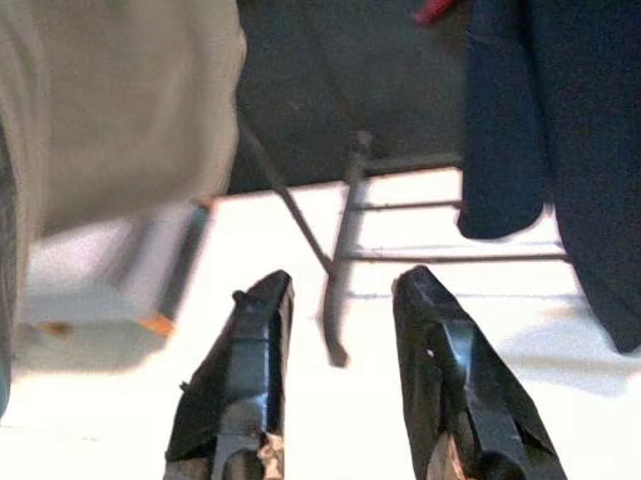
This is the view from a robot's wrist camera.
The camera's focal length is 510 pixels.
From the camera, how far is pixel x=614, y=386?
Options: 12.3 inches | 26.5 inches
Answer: 26.5 inches
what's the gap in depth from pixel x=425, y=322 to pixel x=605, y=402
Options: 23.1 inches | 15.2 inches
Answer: 23.1 inches
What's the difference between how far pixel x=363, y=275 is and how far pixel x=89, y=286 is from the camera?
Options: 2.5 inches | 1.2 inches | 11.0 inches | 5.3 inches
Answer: 5.3 inches
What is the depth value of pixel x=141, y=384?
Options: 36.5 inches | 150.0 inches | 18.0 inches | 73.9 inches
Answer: 36.5 inches
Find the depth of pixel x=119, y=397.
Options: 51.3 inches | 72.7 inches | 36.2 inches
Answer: 36.2 inches
